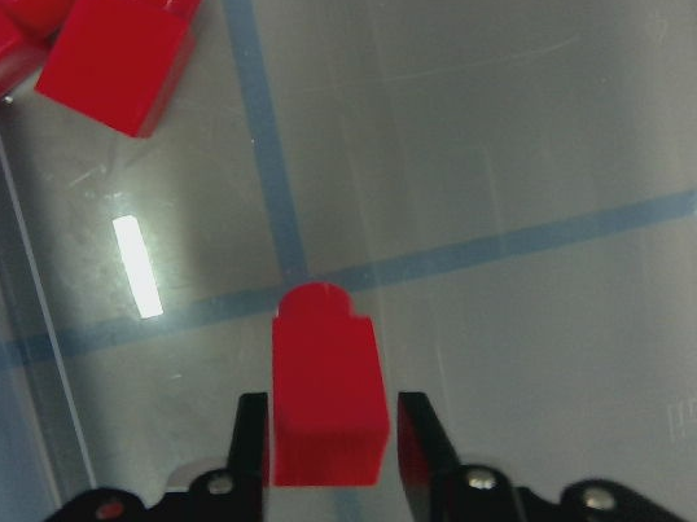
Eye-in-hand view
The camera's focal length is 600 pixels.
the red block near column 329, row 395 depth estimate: 162 mm.
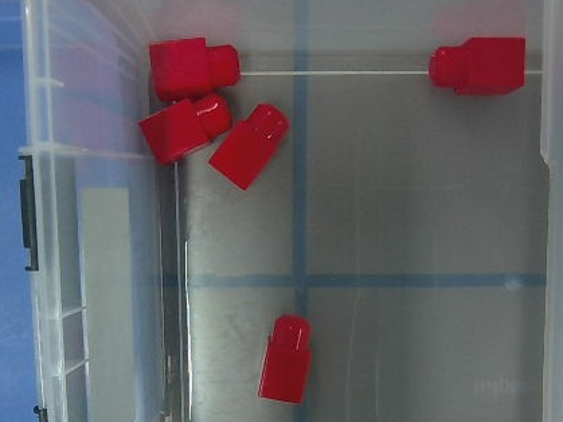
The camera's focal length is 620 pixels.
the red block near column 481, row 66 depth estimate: 408 mm.
